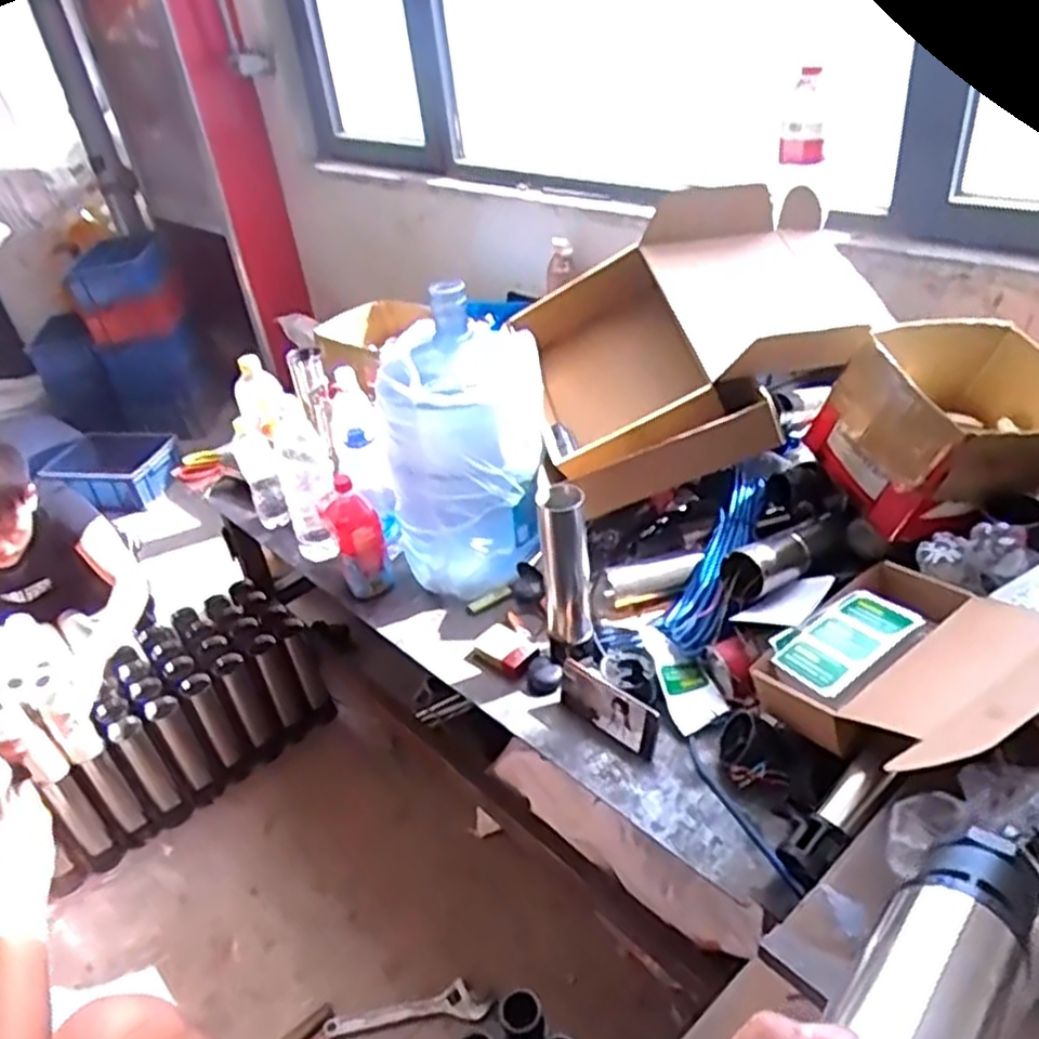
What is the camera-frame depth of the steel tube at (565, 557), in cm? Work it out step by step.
Edge pixels: (560, 481), (574, 652)
Real size across the line of sight ≈ 24.3 cm
Size in the image = √((574 − 560)² + (652 − 481)²) = 172 px
Focal length ≈ 820 px
Depth = focal length × real size ÷ size in the image = 820 × 24.3 ÷ 172 = 115.8 cm
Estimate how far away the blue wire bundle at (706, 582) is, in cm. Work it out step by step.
Edge pixels: (766, 480), (676, 651)
Real size across the line of sight ≈ 29.2 cm
Size in the image = √((766 − 676)² + (651 − 480)²) = 193 px
Depth = focal length × real size ÷ size in the image = 820 × 29.2 ÷ 193 = 124.1 cm
